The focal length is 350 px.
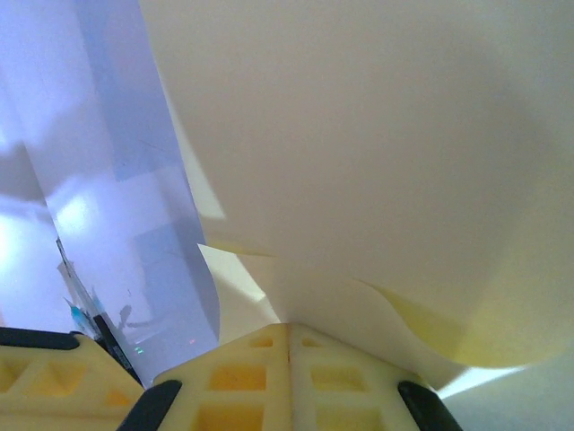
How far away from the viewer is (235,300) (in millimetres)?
116

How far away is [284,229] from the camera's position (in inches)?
3.63

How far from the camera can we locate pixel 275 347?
7.7 cm

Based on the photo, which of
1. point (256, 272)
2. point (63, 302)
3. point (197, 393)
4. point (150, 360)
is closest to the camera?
point (197, 393)

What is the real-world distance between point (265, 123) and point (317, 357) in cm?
5.6

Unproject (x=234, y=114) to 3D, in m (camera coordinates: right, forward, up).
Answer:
(-0.014, 0.094, 0.027)

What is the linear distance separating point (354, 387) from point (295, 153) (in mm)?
52

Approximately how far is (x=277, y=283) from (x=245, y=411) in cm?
4.3

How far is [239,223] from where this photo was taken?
0.104 m

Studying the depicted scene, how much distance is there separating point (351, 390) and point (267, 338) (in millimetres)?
22

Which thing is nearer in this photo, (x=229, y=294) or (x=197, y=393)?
(x=197, y=393)

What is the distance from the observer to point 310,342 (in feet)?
0.265

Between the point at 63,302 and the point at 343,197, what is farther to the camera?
the point at 63,302

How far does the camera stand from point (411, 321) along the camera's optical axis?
0.240 feet

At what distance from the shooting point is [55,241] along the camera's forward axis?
603 mm

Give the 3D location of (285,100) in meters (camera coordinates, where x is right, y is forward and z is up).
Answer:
(0.000, 0.082, 0.027)

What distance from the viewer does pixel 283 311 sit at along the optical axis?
101 mm

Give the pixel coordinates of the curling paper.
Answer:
[377, 153]
